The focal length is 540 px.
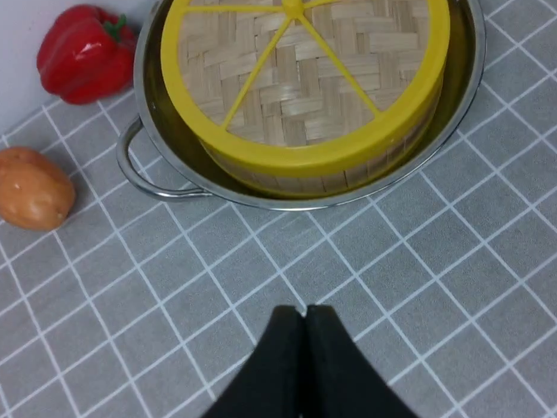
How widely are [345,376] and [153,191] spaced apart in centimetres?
40.3

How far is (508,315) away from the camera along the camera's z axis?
395mm

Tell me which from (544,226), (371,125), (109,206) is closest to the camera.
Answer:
(371,125)

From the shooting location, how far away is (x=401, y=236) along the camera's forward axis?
42.8cm

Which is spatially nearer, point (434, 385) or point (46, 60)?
point (434, 385)

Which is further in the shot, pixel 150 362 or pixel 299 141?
pixel 150 362

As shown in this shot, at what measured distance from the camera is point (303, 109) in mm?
368

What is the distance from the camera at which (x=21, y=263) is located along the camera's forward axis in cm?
47.6

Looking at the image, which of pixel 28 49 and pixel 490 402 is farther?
pixel 28 49

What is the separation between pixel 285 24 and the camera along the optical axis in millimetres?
376

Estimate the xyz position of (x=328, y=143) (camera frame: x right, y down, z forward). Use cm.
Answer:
(3.4, -4.5, 36.3)

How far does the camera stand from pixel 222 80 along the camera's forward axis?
38.4 cm

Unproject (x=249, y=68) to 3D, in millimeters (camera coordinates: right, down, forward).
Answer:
(-20, -98, 378)

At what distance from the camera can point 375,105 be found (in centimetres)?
36.4

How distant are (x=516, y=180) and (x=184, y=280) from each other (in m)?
0.281

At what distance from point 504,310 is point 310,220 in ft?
0.533

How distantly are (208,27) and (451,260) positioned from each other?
252mm

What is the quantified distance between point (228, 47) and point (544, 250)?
280 mm

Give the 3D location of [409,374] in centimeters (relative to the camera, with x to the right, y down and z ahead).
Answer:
(9.6, 12.0, 39.0)

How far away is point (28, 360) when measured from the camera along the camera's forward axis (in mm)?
443

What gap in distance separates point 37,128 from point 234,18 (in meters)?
0.244

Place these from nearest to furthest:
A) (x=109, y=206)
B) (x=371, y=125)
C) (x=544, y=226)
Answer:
(x=371, y=125)
(x=544, y=226)
(x=109, y=206)

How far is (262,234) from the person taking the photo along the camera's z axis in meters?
0.446
